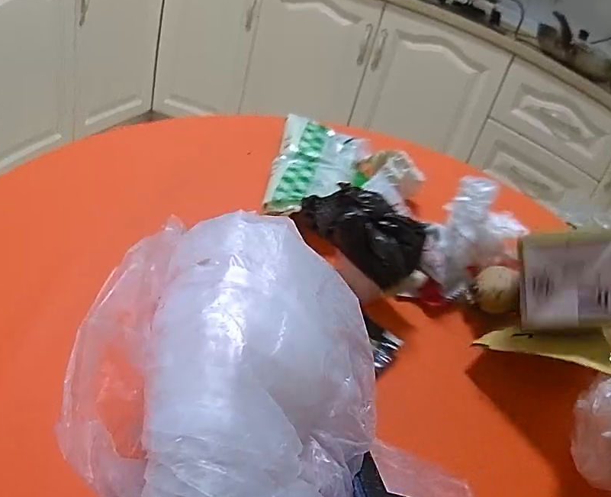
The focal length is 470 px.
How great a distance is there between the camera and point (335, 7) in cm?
147.6

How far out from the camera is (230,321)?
0.097 meters

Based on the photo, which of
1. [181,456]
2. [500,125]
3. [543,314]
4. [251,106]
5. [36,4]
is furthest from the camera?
[251,106]

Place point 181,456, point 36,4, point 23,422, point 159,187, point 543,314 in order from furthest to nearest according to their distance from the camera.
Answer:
point 36,4 → point 159,187 → point 543,314 → point 23,422 → point 181,456

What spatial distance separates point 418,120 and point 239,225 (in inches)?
61.13

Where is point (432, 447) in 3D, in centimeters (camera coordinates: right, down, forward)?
(6.5, 9.6, 22.0)

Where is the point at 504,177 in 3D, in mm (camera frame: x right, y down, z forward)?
(661, -257, 1514)

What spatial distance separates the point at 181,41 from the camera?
1749 millimetres

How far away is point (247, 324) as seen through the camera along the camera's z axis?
0.097 meters

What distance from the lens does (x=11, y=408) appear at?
179 millimetres

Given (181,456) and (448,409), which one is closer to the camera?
(181,456)

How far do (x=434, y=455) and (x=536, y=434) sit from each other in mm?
77

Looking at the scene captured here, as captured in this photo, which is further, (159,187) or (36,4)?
(36,4)

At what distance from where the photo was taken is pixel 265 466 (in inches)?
3.31

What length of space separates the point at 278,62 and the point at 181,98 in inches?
18.37

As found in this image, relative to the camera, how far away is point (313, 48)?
1578 mm

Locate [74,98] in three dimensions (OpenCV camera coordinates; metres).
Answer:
(-0.788, -0.561, 1.515)

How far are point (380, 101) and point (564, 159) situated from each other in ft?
2.074

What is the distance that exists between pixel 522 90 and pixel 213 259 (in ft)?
4.990

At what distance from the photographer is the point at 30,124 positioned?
1370mm

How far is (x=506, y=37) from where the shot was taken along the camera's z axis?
1302mm

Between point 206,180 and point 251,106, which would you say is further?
point 251,106

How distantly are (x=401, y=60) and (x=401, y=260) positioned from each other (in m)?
1.395
